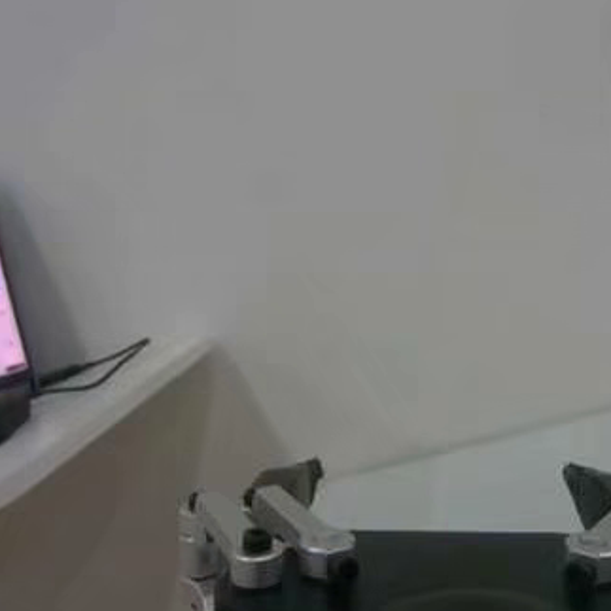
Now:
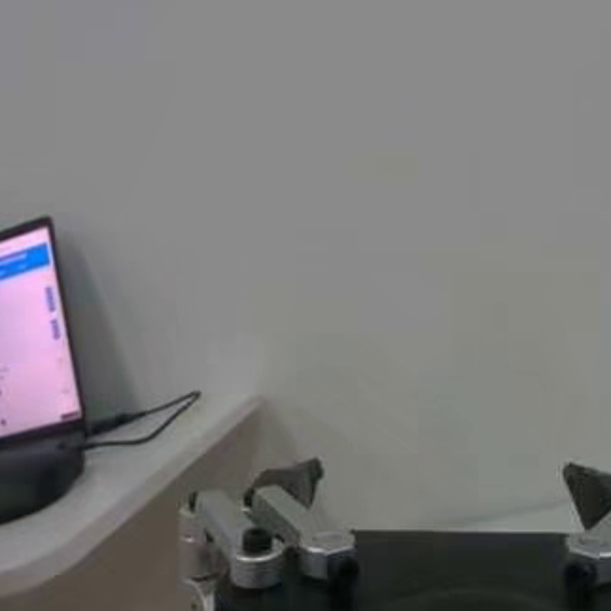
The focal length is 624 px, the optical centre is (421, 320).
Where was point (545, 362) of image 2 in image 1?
[491, 294]
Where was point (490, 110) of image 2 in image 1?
[428, 41]
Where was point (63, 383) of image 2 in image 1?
[6, 335]
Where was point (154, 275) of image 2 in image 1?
[94, 222]
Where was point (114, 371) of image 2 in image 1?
[59, 322]
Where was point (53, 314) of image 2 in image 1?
out of view
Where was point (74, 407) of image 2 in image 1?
[19, 360]
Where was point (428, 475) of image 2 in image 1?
[381, 411]
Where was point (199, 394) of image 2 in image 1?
[148, 341]
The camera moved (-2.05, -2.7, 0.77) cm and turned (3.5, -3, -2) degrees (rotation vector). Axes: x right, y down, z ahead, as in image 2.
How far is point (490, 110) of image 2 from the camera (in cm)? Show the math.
Match in image 1: (428, 41)
Lens distortion: small
Without the rotation = (428, 41) rotated by (-3.5, 3, 2) degrees = (469, 86)
Shift in y = 86 - 110 = -24 px
Pixels from centre = 86 - 320 = -234 px
Depth = (focal length * move down - pixels from centre * move ahead) / shift = (624 * (-2.7) - (-234) * 0.77) / (-24) = (-1684.8 - (-180.18)) / (-24) = -1504.62 / (-24) = 62.7 cm
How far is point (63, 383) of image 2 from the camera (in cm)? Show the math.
Match in image 1: (6, 335)
Lens distortion: small
Without the rotation = (6, 335) rotated by (-3.5, 3, 2) degrees = (50, 359)
Shift in y = 359 - 383 = -24 px
Pixels from centre = 359 - 320 = 39 px
Depth = (focal length * move down - pixels from centre * move ahead) / shift = (624 * (-2.7) - 39 * 0.77) / (-24) = (-1684.8 - 30.03) / (-24) = -1714.83 / (-24) = 71.5 cm
